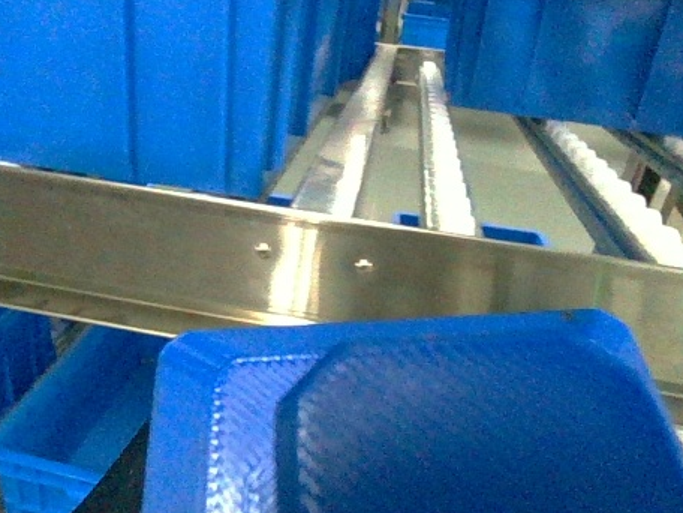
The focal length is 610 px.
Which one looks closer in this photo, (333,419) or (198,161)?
(333,419)

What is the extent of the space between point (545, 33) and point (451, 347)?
74.9cm

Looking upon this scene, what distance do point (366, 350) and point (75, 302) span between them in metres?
0.355

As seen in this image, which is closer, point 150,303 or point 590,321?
point 590,321

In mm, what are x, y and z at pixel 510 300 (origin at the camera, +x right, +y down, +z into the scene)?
(93, 25, 345)

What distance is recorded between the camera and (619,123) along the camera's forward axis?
2.525ft

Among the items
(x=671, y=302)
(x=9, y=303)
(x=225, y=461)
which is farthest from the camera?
(x=9, y=303)

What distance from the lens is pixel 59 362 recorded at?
2.594ft

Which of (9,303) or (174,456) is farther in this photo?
(9,303)

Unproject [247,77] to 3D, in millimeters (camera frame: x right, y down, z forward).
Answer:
(-57, -109, 363)

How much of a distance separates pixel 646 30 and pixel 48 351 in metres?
0.997

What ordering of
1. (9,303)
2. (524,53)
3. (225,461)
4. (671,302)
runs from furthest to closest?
(524,53) → (9,303) → (671,302) → (225,461)

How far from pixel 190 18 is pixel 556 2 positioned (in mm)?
527

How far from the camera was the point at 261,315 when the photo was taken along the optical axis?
0.364 m

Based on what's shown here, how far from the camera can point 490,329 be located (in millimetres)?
83

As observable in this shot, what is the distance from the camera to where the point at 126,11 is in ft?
1.145

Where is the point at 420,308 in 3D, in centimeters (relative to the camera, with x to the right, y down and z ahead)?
(4.4, 3.0, 35.2)

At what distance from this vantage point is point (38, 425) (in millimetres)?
739

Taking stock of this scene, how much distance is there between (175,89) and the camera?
369 millimetres

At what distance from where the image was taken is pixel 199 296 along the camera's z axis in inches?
14.70

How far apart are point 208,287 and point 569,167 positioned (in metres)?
0.424

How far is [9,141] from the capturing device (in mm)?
402
